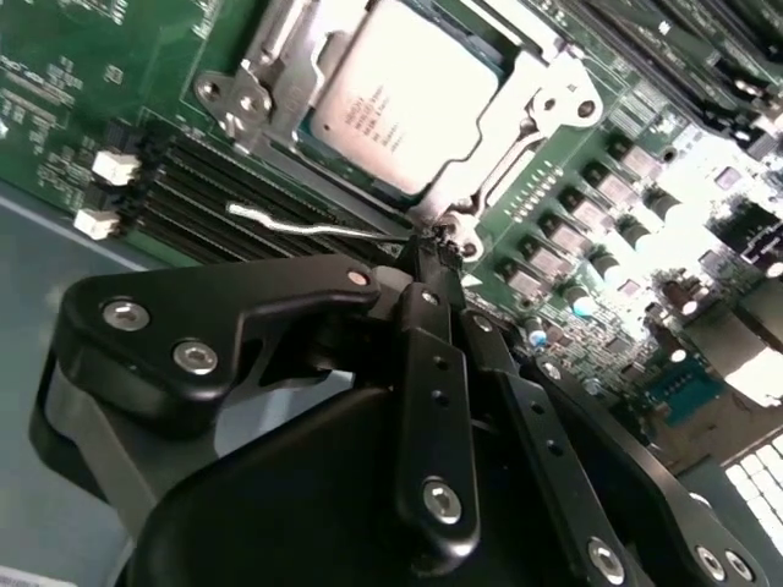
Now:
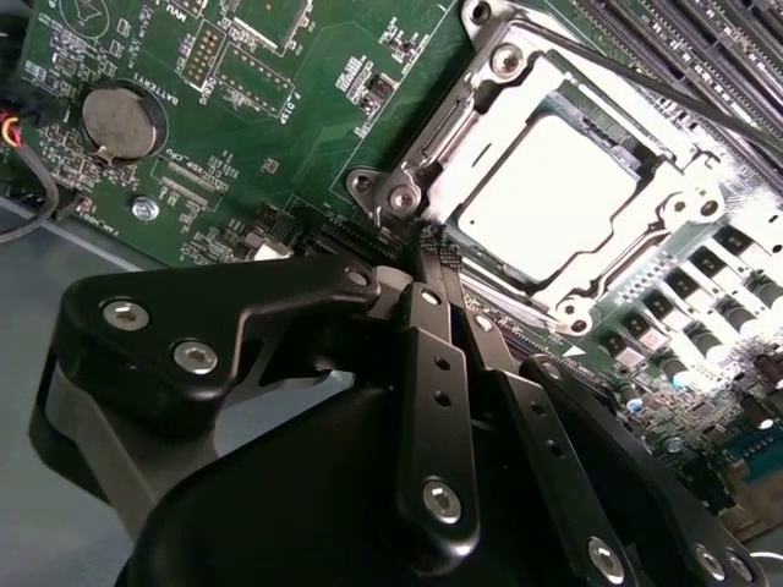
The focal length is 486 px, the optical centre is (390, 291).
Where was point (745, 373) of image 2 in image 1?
[656, 303]
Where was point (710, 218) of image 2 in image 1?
[589, 121]
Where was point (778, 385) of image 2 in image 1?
[685, 312]
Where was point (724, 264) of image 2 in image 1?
[612, 175]
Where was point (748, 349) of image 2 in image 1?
[655, 274]
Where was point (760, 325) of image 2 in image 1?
[656, 242]
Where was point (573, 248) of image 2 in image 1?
[443, 157]
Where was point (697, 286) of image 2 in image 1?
[587, 201]
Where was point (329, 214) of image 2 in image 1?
[185, 128]
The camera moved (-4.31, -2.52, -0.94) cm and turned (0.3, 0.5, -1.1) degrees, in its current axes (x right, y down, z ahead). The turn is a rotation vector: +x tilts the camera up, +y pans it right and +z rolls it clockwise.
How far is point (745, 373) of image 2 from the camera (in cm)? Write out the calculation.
Match in image 1: (656, 303)
Lens distortion: small
With the camera's turn undone = (656, 303) rotated by (-0.3, -0.5, 1.1) degrees = (650, 311)
Disparity in x = 650 - 745 = -95 px
Pixels from centre = 650 - 390 = 260 px
Depth = (focal length · move right - pixels from centre · move ahead) / disparity = (486 · (-4.31) - 260 · (-0.94)) / (-95) = (-2094.66 - (-244.4)) / (-95) = -1850.26 / (-95) = 19.5 cm
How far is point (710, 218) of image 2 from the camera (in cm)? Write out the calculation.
Match in image 1: (589, 121)
Lens distortion: small
With the camera's turn undone = (589, 121) rotated by (-0.3, -0.5, 1.1) degrees = (587, 128)
Disparity in x = 587 - 710 = -123 px
Pixels from centre = 587 - 390 = 197 px
Depth = (focal length · move right - pixels from centre · move ahead) / disparity = (486 · (-4.31) - 197 · (-0.94)) / (-123) = (-2094.66 - (-185.18)) / (-123) = -1909.48 / (-123) = 15.5 cm
